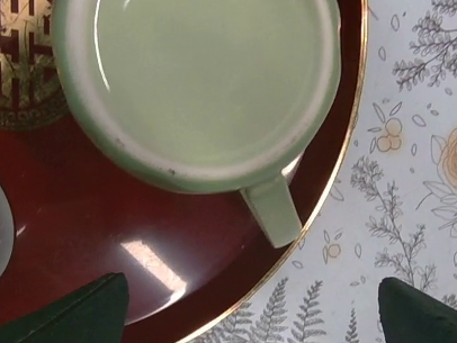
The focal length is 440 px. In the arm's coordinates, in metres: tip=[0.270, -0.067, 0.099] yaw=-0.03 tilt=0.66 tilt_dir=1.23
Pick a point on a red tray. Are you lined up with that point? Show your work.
Red tray: pixel (193, 253)
Spot straight below the gripper: (218, 231)
Error right in the image ≈ -0.013 m
Error up in the image ≈ -0.010 m
Image right, in the arm's axes = (cos(yaw), sin(yaw)) = (cos(-0.03), sin(-0.03)) = (1.000, -0.030)
Image up, in the arm's axes = (-sin(yaw), cos(yaw)) = (0.030, 1.000)
Move = error right · image right + error up · image up = -0.013 · (1.000, -0.030) + (-0.010) · (0.030, 1.000) = (-0.013, -0.010) m
Goal = tip + move = (0.270, -0.067) + (-0.013, -0.010) = (0.257, -0.077) m
Distance to move = √((-0.013)² + (-0.010)²) = 0.016 m
Lined up (within 0.02 m)? 0.016 < 0.02, so yes
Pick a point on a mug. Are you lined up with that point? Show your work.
Mug: pixel (198, 68)
Spot straight below the gripper: (218, 231)
Error right in the image ≈ -0.017 m
Error up in the image ≈ 0.069 m
Image right, in the arm's axes = (cos(yaw), sin(yaw)) = (cos(-0.03), sin(-0.03)) = (1.000, -0.030)
Image up, in the arm's axes = (-sin(yaw), cos(yaw)) = (0.030, 1.000)
Move = error right · image right + error up · image up = -0.017 · (1.000, -0.030) + 0.069 · (0.030, 1.000) = (-0.015, 0.070) m
Goal = tip + move = (0.270, -0.067) + (-0.015, 0.070) = (0.255, 0.003) m
Distance to move = √((-0.015)² + 0.070²) = 0.072 m
Lined up (within 0.02 m)? 0.072 ≥ 0.02, so no
